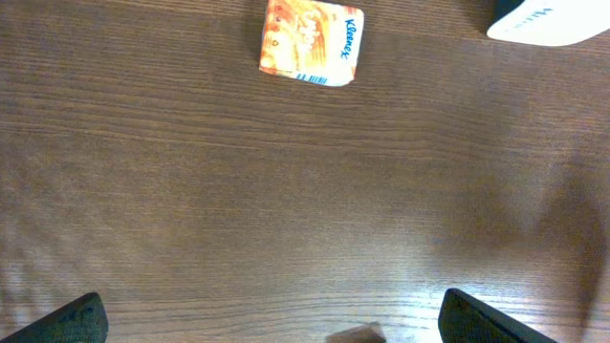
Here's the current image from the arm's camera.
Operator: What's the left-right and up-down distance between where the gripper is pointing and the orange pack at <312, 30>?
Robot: right: 2.9 cm / up: 6.7 cm
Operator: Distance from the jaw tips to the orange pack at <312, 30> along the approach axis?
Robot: about 21.0 cm
